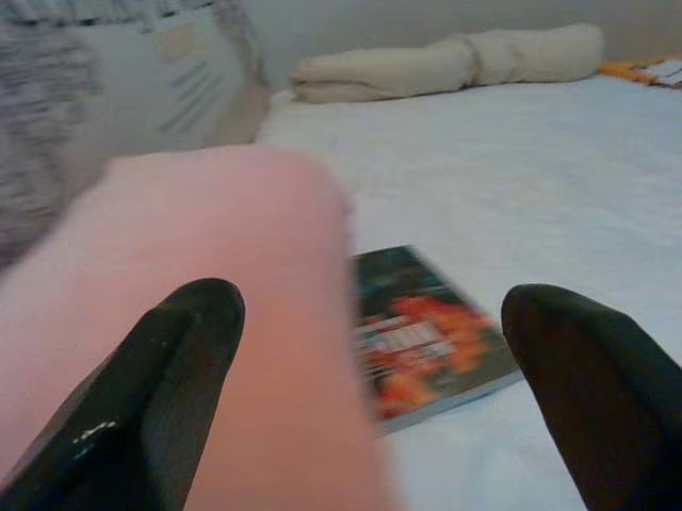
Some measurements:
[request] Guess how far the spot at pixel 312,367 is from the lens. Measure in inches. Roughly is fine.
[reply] ~8 in
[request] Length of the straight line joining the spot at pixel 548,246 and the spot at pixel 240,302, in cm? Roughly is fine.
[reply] ~47 cm
